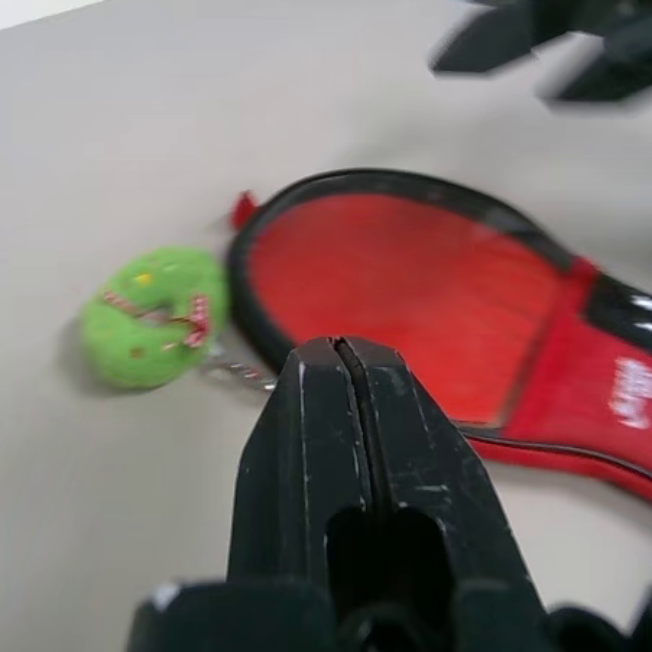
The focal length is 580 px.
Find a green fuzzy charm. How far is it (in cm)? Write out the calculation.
Pixel: (152, 323)
Opposite edges: (90, 360), (223, 274)
Apparent size = sqrt((223 - 90)^2 + (360 - 274)^2) = 158 px
True size ≈ 6.8 cm
Distance = focal length * true size / apparent size = 580 * 6.8 / 158 = 25.0 cm
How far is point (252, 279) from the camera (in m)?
0.259
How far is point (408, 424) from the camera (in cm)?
6.9
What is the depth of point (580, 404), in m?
0.231
